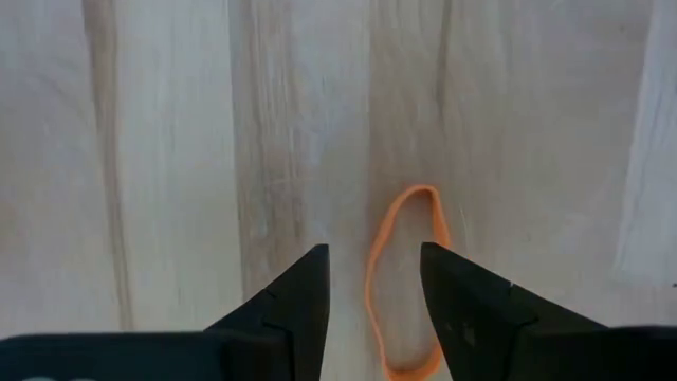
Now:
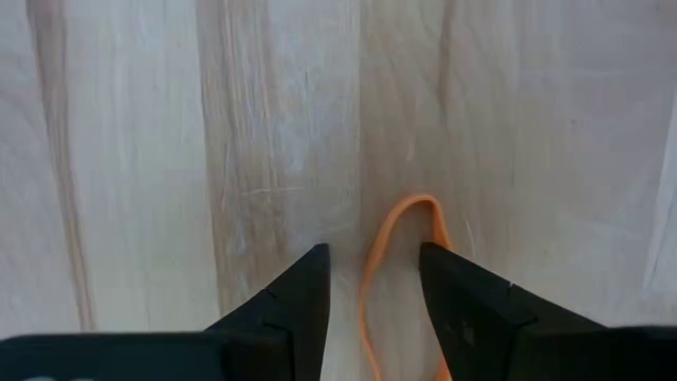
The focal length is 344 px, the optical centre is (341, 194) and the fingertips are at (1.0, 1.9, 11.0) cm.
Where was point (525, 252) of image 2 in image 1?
[509, 238]
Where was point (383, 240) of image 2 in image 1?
[387, 227]
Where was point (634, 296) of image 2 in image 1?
[605, 278]
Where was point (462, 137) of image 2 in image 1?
[456, 135]
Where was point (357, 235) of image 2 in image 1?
[364, 221]
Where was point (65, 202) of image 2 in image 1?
[110, 193]
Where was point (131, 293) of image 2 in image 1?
[166, 278]
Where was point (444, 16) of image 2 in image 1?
[442, 32]
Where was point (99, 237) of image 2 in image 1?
[140, 226]
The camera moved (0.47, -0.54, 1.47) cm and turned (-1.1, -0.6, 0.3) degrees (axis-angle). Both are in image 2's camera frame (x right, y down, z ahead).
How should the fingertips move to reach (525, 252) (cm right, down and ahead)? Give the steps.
Same point in image 1: (509, 238)
Lens distortion: small
Without the rotation = (509, 238) rotated by (1.1, 0.6, -0.3) degrees = (513, 231)
Parallax in y = 231 - 252 = -21 px
Pixels from centre = 231 - 194 = 37 px
Depth = (focal length * move down - pixels from centre * move ahead) / parallax = (344 * (-0.54) - 37 * 1.47) / (-21) = (-185.76 - 54.39) / (-21) = -240.15 / (-21) = 11.4 cm
Right of the camera = (x - centre x) * depth / focal length = (525 - 341) * 11.4 / 344 = 6.1 cm
Down from the camera = (y - centre y) * depth / focal length = (252 - 194) * 11.4 / 344 = 1.9 cm
From the fingertips = (right, down, depth) - fingertips = (6.1, 1.9, 11.4) - (1.0, 1.9, 11.0) = (5.1, 0.0, 0.4) cm
Would closing now pinch that exact spot? no
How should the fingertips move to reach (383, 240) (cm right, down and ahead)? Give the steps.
Same point in image 1: (387, 227)
Lens distortion: small
Without the rotation = (387, 227) rotated by (1.1, 0.6, -0.3) degrees = (391, 220)
Parallax in y = 220 - 240 = -20 px
Pixels from centre = 220 - 194 = 26 px
Depth = (focal length * move down - pixels from centre * move ahead) / parallax = (344 * (-0.54) - 26 * 1.47) / (-20) = (-185.76 - 38.22) / (-20) = -223.98 / (-20) = 11.2 cm
Right of the camera = (x - centre x) * depth / focal length = (383 - 341) * 11.2 / 344 = 1.4 cm
Down from the camera = (y - centre y) * depth / focal length = (240 - 194) * 11.2 / 344 = 1.5 cm
From the fingertips = (right, down, depth) - fingertips = (1.4, 1.5, 11.2) - (1.0, 1.9, 11.0) = (0.4, -0.4, 0.2) cm
Would closing now pinch that exact spot? yes
